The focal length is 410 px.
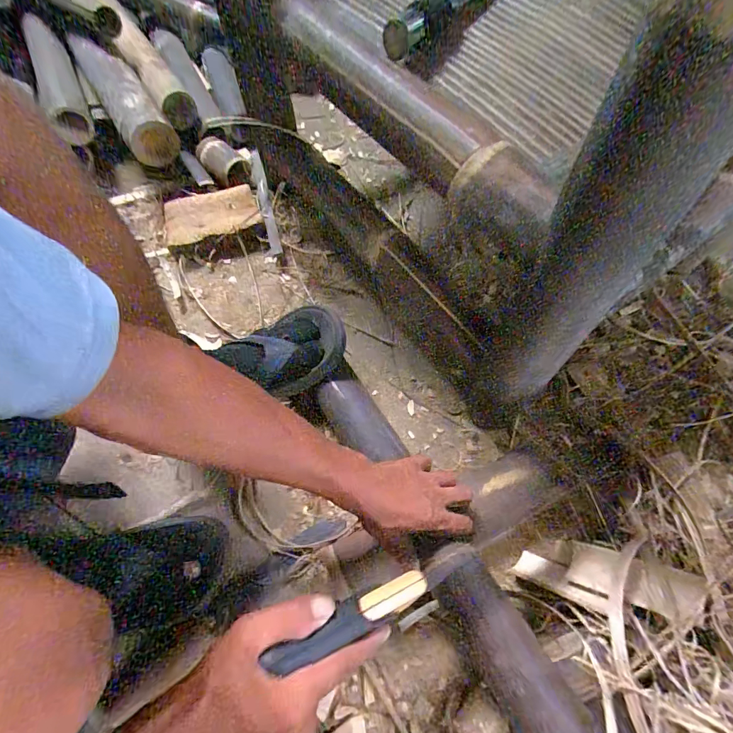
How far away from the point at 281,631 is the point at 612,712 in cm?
33.5

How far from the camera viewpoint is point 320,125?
34.82 inches

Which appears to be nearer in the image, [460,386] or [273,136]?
[460,386]

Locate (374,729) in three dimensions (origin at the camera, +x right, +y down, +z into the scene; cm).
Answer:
(0.9, 40.0, 45.1)

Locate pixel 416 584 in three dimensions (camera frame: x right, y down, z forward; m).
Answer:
(0.041, 0.180, 0.337)

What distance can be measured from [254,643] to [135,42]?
1.041 meters

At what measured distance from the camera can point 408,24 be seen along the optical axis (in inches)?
15.55

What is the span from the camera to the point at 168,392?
0.303m

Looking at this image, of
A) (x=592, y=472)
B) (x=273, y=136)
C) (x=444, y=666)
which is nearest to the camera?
(x=444, y=666)

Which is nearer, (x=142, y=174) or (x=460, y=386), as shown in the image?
(x=460, y=386)

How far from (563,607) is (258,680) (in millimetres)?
362

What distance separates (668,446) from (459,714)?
1.378ft

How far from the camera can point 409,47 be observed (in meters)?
0.451

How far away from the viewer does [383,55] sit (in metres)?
0.472

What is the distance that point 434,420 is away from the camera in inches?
23.77

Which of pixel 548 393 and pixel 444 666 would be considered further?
pixel 548 393

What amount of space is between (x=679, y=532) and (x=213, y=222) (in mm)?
827

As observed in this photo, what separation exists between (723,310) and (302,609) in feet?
2.514

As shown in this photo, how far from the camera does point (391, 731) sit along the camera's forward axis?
0.450 metres

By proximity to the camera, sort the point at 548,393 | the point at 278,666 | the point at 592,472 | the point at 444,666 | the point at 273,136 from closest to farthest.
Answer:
the point at 278,666 < the point at 444,666 < the point at 592,472 < the point at 548,393 < the point at 273,136

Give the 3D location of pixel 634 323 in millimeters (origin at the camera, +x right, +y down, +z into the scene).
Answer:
(426, -68, 650)

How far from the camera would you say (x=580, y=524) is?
51.4 cm

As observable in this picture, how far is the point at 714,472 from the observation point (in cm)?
53.8
